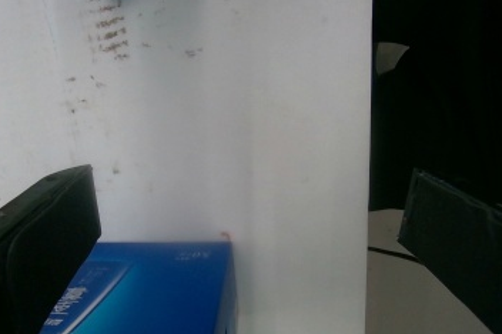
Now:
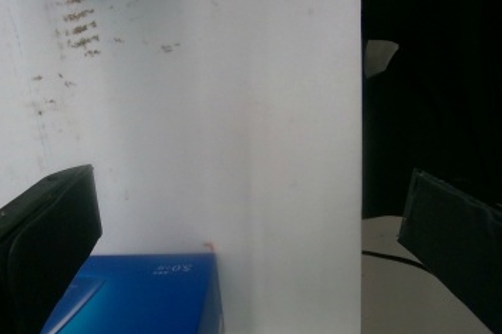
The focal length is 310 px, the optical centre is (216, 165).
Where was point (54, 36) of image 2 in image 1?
[87, 41]
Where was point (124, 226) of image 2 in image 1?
[148, 215]
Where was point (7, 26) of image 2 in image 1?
[45, 31]
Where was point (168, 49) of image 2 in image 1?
[192, 53]
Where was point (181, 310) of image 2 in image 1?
[203, 290]
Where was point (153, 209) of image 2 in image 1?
[175, 200]
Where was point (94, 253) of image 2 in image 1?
[120, 240]
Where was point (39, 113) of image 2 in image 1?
[72, 111]
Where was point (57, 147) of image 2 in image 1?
[88, 143]
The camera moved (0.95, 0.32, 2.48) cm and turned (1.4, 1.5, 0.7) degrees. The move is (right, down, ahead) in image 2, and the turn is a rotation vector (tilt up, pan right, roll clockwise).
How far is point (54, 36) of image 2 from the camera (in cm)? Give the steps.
Same point in image 1: (87, 41)
Lens distortion: small
Without the rotation = (87, 41) rotated by (-1.4, -1.5, -0.7) degrees = (77, 50)
Disparity in x = 77 - 54 = 23 px
Pixels from centre = 77 - 216 = -139 px
Depth = (focal length * move right - pixels from centre * move ahead) / disparity = (310 * 0.95 - (-139) * 2.48) / 23 = (294.5 - (-344.72)) / 23 = 639.22 / 23 = 27.8 cm
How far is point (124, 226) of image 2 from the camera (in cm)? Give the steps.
Same point in image 1: (148, 215)
Lens distortion: small
Without the rotation = (148, 215) rotated by (-1.4, -1.5, -0.7) degrees = (140, 224)
Disparity in x = 140 - 124 = 16 px
Pixels from centre = 140 - 216 = -76 px
Depth = (focal length * move right - pixels from centre * move ahead) / disparity = (310 * 0.95 - (-76) * 2.48) / 16 = (294.5 - (-188.48)) / 16 = 482.98 / 16 = 30.2 cm
